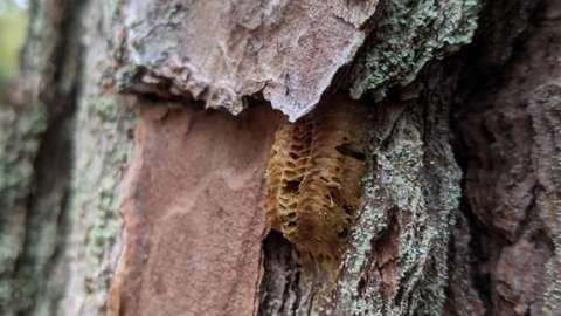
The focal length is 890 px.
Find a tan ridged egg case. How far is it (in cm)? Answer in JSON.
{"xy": [318, 179], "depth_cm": 13.2}
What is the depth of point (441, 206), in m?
0.137
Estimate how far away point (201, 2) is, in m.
0.143
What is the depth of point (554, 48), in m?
0.135
